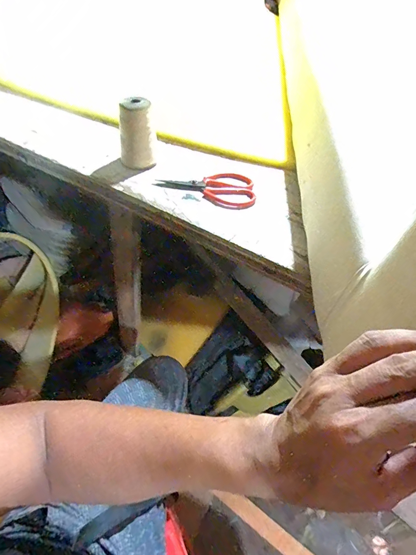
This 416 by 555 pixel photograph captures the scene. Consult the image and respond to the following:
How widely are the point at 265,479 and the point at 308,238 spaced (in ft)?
1.333

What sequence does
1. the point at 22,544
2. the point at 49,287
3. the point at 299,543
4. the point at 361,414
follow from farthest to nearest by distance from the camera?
the point at 49,287, the point at 299,543, the point at 22,544, the point at 361,414

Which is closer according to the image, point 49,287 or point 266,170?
point 266,170

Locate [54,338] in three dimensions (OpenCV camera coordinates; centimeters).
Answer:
(-49.2, 19.4, 110.7)

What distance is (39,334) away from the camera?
1104mm

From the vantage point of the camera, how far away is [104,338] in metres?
1.132

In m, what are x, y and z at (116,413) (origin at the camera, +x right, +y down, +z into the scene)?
(-0.087, 0.128, 0.327)

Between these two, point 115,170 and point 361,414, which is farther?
point 115,170

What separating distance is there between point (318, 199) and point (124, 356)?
0.855m

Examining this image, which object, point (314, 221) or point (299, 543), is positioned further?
point (299, 543)

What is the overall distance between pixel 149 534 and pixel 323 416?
0.436m

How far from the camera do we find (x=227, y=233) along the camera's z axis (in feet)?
1.944

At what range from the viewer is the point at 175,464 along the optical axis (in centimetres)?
28.1

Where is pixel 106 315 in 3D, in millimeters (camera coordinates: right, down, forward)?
(-322, 121, 1099)

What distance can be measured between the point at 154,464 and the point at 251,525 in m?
0.827

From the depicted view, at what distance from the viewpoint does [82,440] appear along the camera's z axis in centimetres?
30.9

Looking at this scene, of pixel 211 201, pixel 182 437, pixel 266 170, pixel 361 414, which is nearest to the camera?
pixel 361 414

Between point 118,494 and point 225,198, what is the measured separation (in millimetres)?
493

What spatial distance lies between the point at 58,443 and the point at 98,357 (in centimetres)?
88.2

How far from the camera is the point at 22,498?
0.979ft

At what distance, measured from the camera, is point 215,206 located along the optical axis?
2.074 ft

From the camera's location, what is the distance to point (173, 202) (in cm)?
63.0

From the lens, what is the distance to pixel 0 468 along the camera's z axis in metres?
0.271
